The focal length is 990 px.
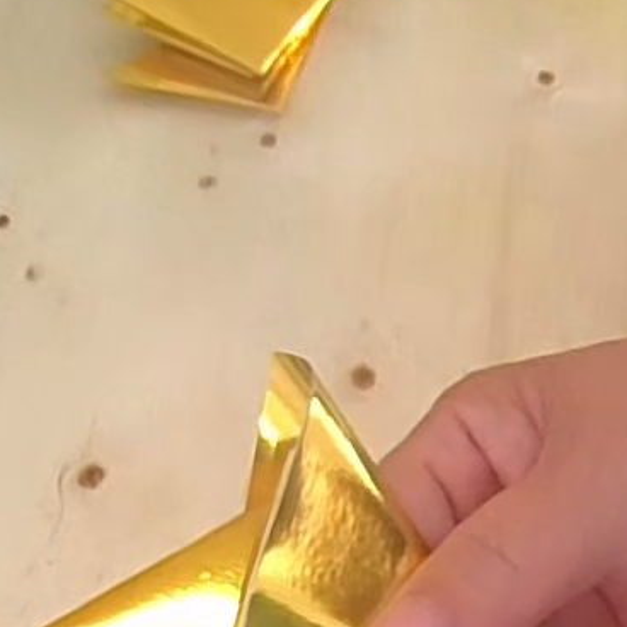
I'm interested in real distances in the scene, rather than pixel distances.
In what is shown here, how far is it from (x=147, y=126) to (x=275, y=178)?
0.058m

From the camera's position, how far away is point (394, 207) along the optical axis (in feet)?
1.164

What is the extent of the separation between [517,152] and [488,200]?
25 mm

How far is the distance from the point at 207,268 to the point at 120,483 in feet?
0.268

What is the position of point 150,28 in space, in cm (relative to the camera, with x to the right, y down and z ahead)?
(-6.4, -11.2, 38.9)

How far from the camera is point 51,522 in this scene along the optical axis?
1.032 feet

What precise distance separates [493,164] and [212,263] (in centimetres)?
10.8

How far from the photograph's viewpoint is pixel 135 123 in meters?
0.389

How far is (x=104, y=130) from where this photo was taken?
39.1cm

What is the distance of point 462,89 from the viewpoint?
372mm

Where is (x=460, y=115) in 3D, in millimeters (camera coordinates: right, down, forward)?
(56, -75, 368)

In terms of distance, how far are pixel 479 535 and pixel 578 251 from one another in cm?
18.7

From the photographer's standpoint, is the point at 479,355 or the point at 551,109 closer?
the point at 479,355

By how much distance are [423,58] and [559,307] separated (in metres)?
0.119

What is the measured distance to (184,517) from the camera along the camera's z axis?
1.012 ft

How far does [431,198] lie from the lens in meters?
0.353

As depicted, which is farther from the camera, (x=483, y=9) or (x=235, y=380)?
(x=483, y=9)

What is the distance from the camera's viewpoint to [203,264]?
356mm

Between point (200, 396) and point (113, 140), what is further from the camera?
point (113, 140)

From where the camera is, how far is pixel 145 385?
33.5 cm

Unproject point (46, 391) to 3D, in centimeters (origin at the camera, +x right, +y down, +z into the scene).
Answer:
(-8.9, 2.6, 33.9)
